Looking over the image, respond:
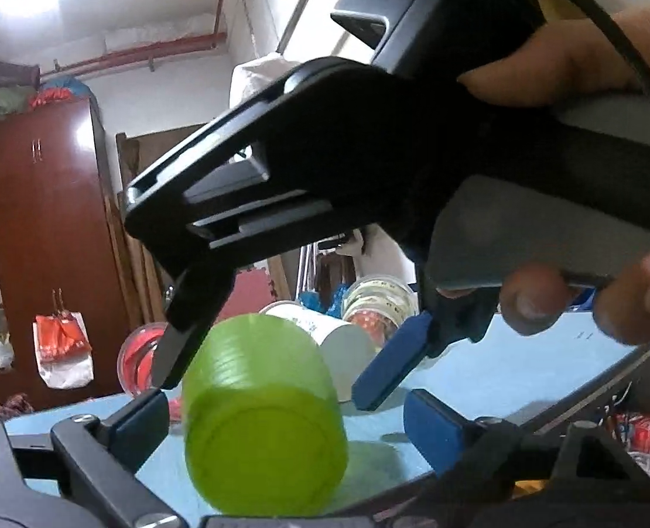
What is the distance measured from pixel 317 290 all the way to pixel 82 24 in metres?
2.60

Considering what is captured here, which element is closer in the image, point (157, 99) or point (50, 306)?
point (50, 306)

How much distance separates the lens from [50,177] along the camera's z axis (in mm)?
2224

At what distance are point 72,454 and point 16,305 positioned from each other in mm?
2675

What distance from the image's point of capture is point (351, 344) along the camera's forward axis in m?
0.28

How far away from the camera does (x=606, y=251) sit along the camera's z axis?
9.1cm

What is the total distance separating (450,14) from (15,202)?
2795 mm

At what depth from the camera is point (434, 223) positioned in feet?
0.43

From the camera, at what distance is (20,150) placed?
2172 mm

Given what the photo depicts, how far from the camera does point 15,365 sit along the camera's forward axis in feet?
6.70

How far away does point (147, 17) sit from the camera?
2.72m

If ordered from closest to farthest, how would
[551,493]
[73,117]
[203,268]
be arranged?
[551,493] < [203,268] < [73,117]

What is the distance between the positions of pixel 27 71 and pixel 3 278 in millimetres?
1557

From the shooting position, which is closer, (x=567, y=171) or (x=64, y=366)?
(x=567, y=171)

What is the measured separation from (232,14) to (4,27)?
5.425 feet

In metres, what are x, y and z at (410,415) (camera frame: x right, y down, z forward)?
(0.029, 0.050, 0.137)

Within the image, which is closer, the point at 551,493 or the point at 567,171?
the point at 551,493

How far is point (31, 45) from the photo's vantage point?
2.42 m

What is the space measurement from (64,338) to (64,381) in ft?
0.81

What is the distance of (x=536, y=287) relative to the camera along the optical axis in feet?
0.34

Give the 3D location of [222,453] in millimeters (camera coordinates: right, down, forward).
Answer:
(-33, 62, 130)

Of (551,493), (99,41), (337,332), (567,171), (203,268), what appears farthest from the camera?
(99,41)

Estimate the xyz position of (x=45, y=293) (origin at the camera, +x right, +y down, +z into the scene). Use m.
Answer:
(-1.613, 0.146, 2.156)
